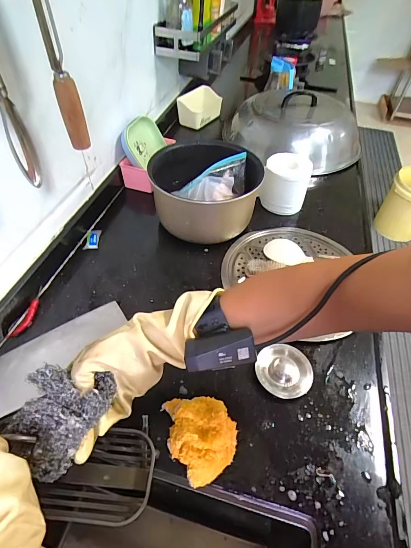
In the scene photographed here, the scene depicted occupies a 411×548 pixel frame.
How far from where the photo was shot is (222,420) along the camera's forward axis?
1.275 ft

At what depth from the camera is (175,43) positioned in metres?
0.825

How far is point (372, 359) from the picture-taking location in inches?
19.34

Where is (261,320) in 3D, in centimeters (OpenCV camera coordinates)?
(5.8, 4.9, 32.9)

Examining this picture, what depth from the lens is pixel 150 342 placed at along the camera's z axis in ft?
1.170

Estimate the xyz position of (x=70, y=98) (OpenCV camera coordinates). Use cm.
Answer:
(-18.6, -24.2, 43.7)

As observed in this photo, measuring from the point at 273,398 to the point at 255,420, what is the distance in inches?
1.67

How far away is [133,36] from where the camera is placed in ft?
2.442

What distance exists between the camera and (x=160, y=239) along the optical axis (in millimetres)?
668

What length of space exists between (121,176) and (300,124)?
0.527 metres

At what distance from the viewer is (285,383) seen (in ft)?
1.526

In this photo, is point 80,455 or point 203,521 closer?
point 80,455

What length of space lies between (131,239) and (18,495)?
0.492m

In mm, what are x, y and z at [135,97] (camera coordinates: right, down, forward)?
(-200, -505, 907)

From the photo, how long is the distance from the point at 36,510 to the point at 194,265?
0.444 m

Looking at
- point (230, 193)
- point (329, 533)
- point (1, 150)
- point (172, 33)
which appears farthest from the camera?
point (172, 33)

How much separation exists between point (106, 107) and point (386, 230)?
1730 millimetres

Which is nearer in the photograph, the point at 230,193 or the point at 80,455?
the point at 80,455

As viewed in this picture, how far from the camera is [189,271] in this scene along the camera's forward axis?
0.625 m

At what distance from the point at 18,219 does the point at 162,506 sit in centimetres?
52.8

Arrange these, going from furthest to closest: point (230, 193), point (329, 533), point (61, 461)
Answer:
point (230, 193)
point (329, 533)
point (61, 461)

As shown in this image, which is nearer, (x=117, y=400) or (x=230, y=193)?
(x=117, y=400)

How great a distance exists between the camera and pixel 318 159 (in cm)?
87.0
